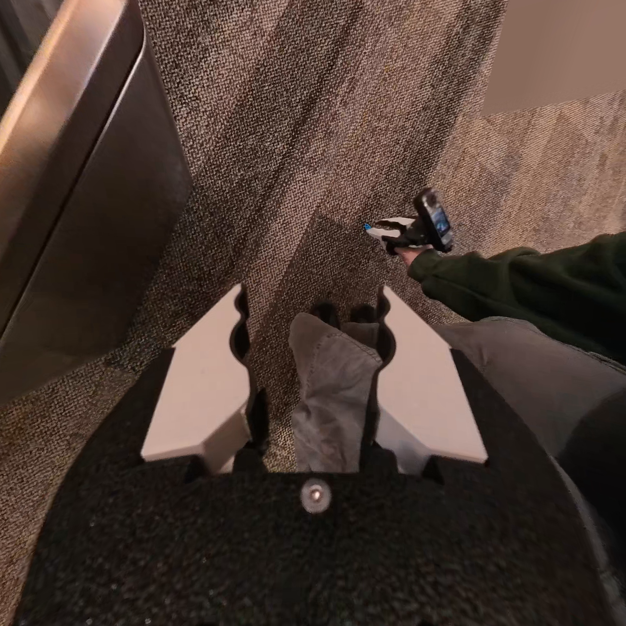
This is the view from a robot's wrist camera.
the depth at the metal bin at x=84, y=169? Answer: 21.8 cm
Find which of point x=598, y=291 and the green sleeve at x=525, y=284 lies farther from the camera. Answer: the green sleeve at x=525, y=284
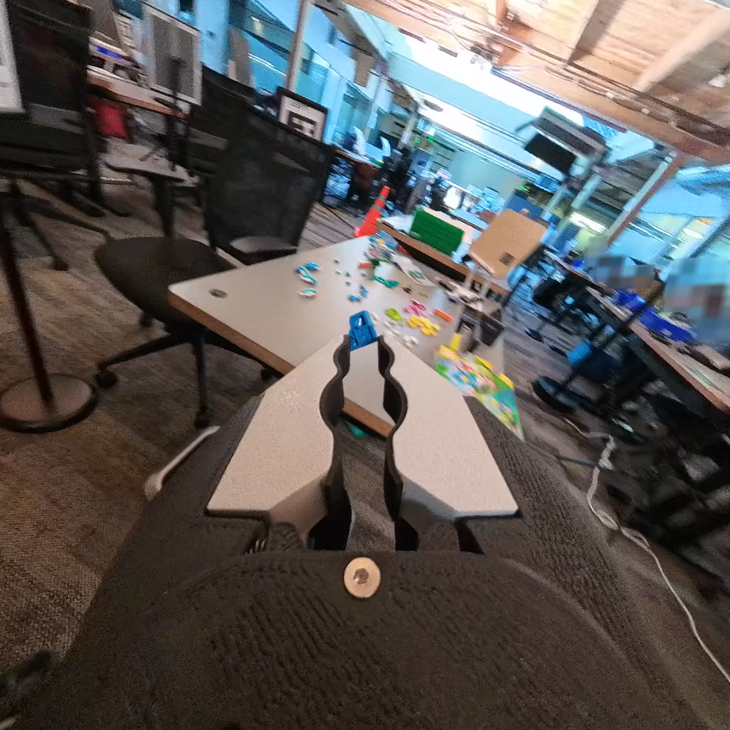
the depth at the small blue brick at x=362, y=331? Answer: 14.6 cm
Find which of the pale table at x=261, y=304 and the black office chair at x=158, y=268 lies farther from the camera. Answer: the black office chair
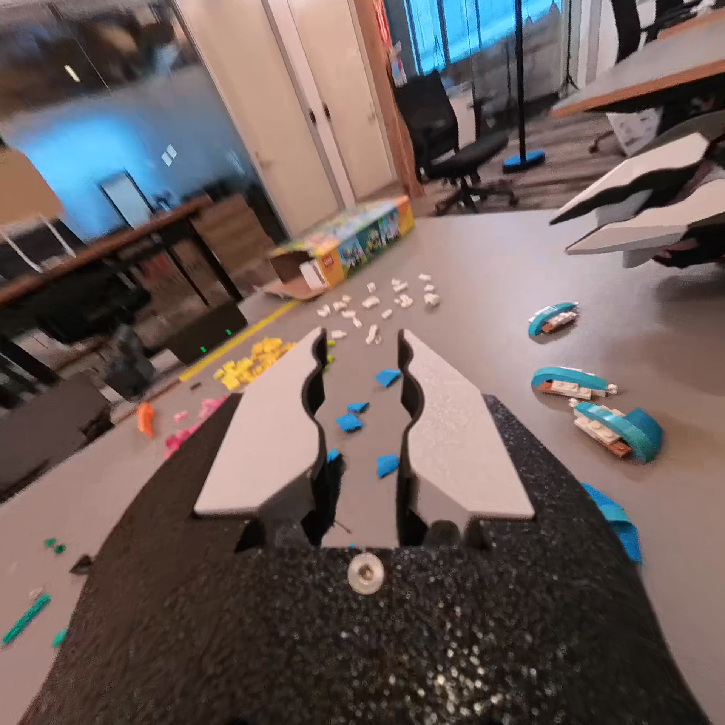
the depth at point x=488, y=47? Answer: 446.0 cm
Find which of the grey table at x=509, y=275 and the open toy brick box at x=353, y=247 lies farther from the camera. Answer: the open toy brick box
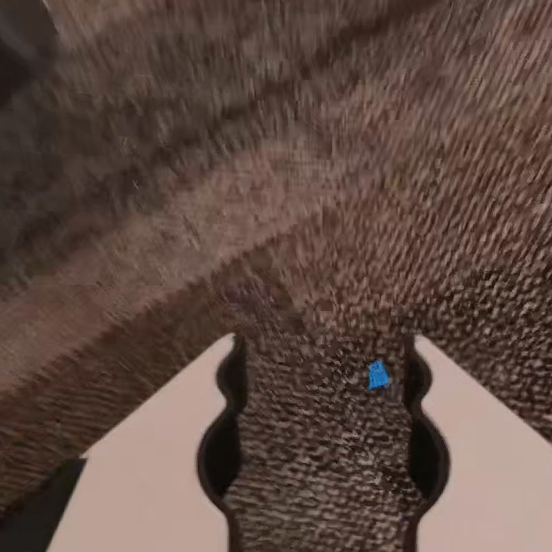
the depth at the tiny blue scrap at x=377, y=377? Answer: 41.5 cm
